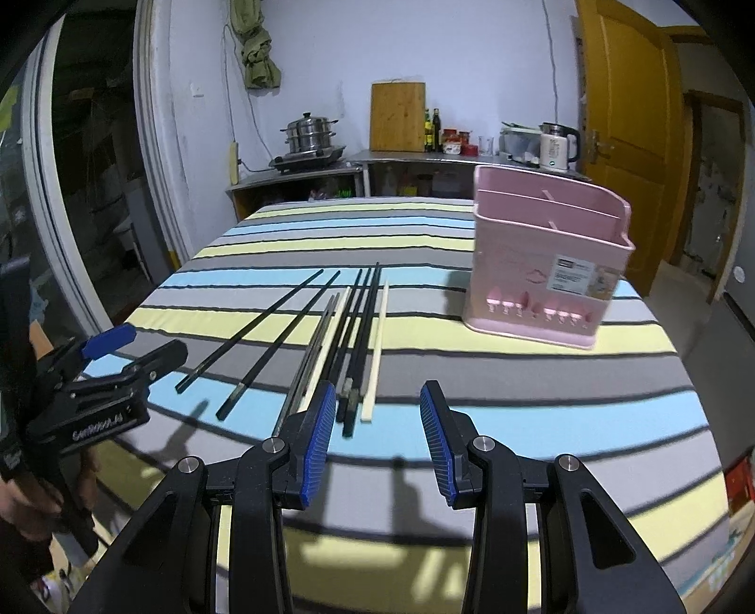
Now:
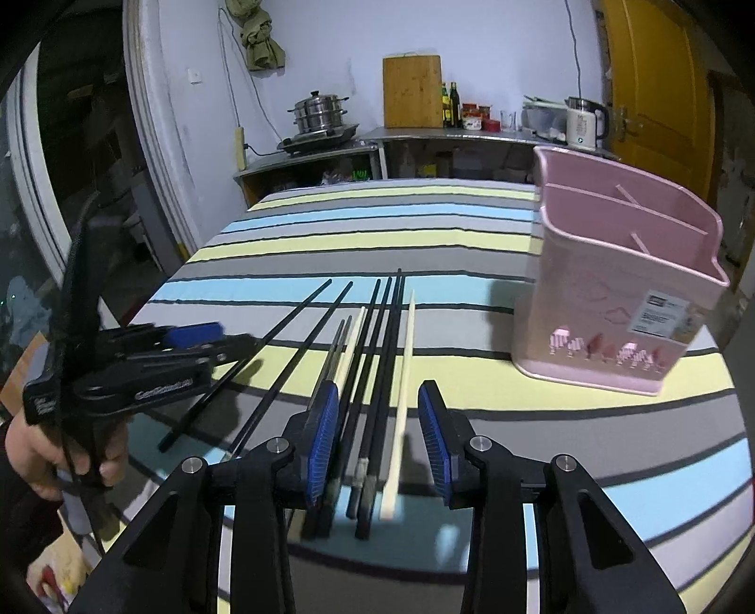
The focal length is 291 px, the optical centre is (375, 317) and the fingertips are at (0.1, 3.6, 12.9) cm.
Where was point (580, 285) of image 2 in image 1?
[506, 256]
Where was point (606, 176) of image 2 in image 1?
[536, 184]
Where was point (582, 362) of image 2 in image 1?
[516, 318]
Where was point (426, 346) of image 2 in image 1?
[396, 311]
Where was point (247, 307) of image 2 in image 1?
[254, 288]
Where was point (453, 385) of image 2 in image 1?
[416, 335]
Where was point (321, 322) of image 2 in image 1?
[315, 297]
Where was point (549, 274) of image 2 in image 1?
[482, 251]
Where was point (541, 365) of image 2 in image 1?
[484, 321]
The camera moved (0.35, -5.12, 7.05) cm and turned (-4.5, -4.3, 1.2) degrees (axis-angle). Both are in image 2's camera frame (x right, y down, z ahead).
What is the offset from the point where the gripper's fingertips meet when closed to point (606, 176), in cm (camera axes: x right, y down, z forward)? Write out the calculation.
Same point in image 1: (536, 184)
Lens distortion: too large to triangulate
Estimated depth ≈ 14.5 cm
Right of the camera ≈ 17.2 cm
Down from the camera ≈ -10.5 cm
Offset = (right, down, depth) − fingertips = (17.2, -10.5, 14.5) − (0.1, 3.6, 12.9) = (17.1, -14.1, 1.6) cm
Between the fingers? no
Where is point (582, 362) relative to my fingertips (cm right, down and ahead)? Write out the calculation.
Same point in image 1: (516, 318)
Lens distortion: too large to triangulate
Estimated depth ≈ 16.1 cm
Right of the camera ≈ 14.2 cm
Down from the camera ≈ 3.1 cm
Offset = (right, down, depth) − fingertips = (14.2, 3.1, 16.1) − (0.1, 3.6, 12.9) = (14.1, -0.5, 3.2) cm
Between the fingers? no
